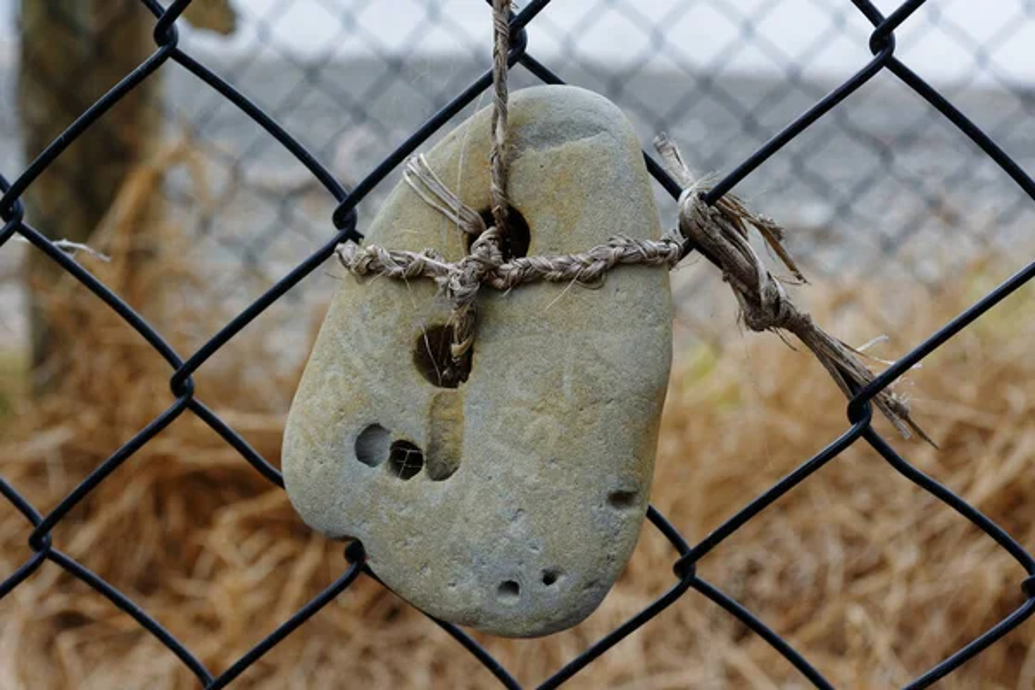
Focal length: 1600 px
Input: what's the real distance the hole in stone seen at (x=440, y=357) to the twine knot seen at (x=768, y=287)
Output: 7.2cm
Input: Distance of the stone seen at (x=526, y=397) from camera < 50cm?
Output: Yes
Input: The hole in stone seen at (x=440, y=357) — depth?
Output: 34.1cm
